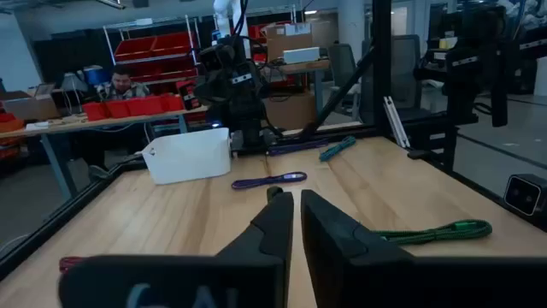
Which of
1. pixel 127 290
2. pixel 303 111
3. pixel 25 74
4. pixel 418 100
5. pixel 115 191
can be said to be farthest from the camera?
pixel 25 74

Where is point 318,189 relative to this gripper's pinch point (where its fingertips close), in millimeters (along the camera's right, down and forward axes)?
(71, 43, 415)

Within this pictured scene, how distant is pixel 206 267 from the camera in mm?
35

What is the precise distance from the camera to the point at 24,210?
101.55 inches

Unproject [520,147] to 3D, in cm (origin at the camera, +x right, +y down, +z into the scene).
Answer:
(213.2, -8.1, 238.4)

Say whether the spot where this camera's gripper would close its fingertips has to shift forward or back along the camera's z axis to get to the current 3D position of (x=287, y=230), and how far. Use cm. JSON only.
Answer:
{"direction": "back", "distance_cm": 3.7}

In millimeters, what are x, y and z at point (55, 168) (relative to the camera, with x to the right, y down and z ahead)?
(-2054, 105, 2563)

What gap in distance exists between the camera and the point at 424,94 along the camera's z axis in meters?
2.058

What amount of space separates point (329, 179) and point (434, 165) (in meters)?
0.217

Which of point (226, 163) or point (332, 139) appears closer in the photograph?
point (226, 163)

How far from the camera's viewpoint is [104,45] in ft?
13.712

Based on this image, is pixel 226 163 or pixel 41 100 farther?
pixel 41 100

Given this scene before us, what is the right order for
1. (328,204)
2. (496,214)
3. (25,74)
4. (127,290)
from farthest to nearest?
(25,74)
(496,214)
(328,204)
(127,290)

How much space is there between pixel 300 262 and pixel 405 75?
7.043ft

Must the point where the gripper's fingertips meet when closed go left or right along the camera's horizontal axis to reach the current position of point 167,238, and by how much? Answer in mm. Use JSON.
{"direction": "left", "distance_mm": 180}

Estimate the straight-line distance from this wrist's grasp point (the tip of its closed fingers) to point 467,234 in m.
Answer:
0.344

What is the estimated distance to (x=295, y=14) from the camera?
409.7 cm

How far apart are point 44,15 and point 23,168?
2.273 metres

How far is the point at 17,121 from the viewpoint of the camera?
2264 millimetres

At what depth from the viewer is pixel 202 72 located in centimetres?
56.0

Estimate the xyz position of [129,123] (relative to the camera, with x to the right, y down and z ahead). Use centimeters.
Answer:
(-113.9, -25.9, 214.8)

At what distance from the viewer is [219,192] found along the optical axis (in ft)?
1.854

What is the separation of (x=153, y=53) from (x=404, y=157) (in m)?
3.866

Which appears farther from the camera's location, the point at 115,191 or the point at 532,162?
the point at 532,162

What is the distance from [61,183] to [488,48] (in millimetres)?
3271

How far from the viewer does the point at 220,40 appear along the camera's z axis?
56.9 cm

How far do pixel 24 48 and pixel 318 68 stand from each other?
15.440 feet
